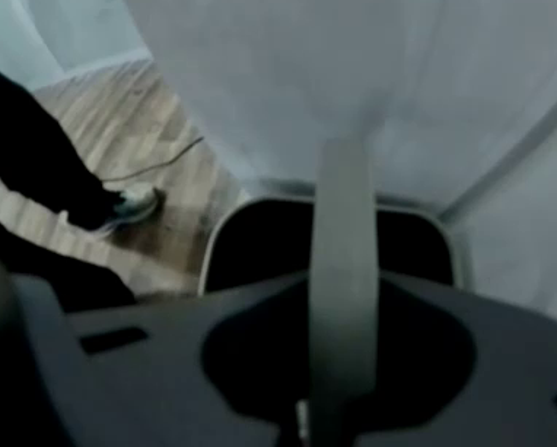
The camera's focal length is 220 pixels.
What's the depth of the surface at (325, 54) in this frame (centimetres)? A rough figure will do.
9
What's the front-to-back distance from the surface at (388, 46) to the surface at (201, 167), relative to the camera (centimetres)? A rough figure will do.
60
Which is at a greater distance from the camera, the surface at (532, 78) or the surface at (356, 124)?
surface at (356, 124)
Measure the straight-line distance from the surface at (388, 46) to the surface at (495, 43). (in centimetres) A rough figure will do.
5
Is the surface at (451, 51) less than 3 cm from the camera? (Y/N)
N
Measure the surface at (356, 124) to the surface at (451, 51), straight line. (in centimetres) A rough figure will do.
8
